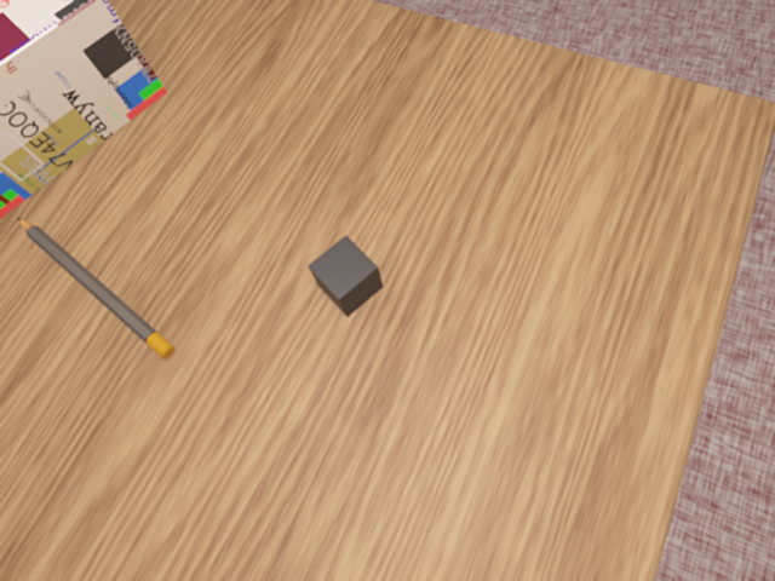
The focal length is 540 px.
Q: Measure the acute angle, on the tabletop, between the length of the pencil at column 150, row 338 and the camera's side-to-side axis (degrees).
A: 39
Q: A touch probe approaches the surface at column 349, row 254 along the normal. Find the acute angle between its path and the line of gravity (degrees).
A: 0
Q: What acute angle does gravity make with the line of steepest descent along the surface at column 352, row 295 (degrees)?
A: 1
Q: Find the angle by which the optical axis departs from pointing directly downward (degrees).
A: 24
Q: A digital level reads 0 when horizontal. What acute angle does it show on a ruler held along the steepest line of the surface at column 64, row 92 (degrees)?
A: 90
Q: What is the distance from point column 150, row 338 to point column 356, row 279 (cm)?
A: 12.2
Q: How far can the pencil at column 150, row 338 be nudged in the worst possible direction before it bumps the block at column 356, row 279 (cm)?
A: 8.7
